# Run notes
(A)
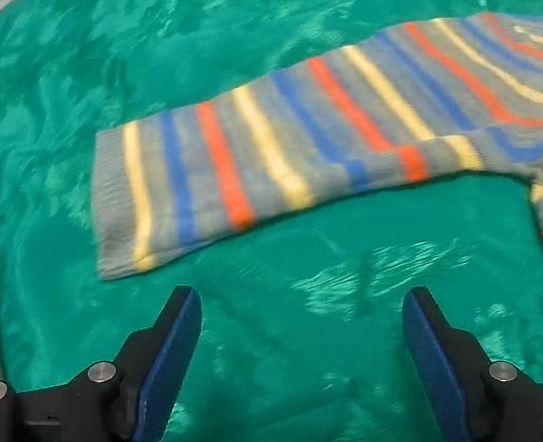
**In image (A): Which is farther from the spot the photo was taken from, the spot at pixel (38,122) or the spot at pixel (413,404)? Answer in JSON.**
{"result": "spot at pixel (38,122)"}

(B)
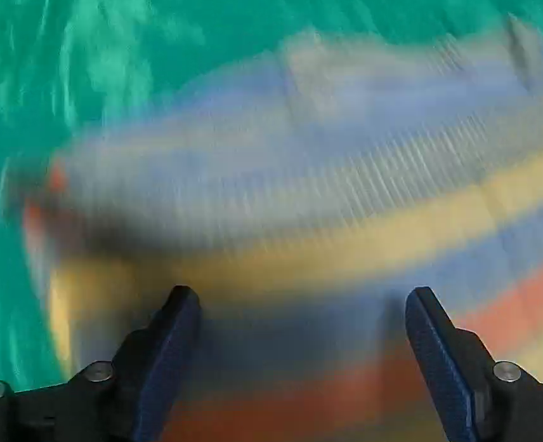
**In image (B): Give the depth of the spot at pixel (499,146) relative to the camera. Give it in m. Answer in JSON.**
{"result_m": 0.178}

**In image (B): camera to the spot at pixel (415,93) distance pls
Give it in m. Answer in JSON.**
{"result_m": 0.177}

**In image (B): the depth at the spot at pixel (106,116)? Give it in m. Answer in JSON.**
{"result_m": 0.149}

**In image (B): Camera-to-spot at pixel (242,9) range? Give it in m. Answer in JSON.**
{"result_m": 0.179}

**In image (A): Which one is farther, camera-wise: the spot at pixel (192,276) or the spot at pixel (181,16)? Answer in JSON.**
{"result": "spot at pixel (181,16)"}

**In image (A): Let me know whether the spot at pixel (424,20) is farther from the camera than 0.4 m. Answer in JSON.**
{"result": false}

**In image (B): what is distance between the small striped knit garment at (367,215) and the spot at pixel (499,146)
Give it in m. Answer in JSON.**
{"result_m": 0.092}

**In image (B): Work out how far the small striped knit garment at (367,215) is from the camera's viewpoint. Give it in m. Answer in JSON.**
{"result_m": 0.152}

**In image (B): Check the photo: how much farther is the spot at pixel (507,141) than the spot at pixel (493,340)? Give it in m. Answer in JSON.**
{"result_m": 0.035}

